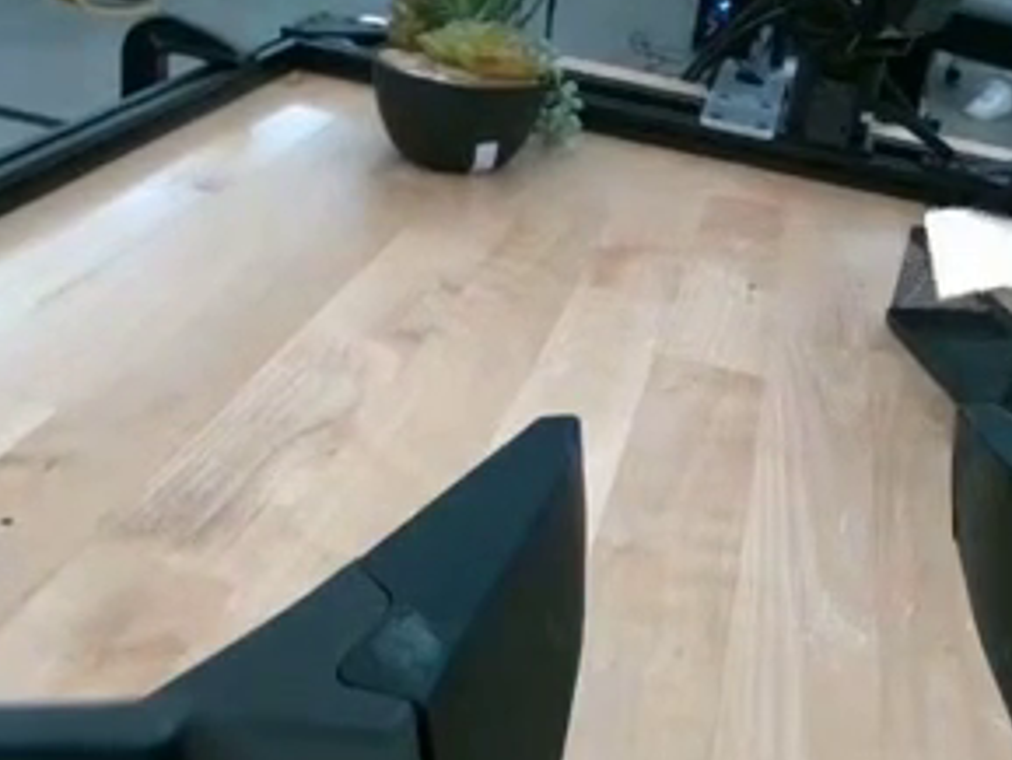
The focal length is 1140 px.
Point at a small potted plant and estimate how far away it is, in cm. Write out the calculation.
Location: (470, 85)
Edge pixels: (375, 87), (535, 36)
Size in the image = √((535 - 375)² + (87 - 36)²) = 168 px
Physical size ≈ 9.4 cm
Distance from the camera = focal length × physical size / size in the image = 1140 × 9.4 / 168 = 63.8 cm
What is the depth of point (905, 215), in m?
0.715
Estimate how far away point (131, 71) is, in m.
0.710
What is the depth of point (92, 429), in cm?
37.7
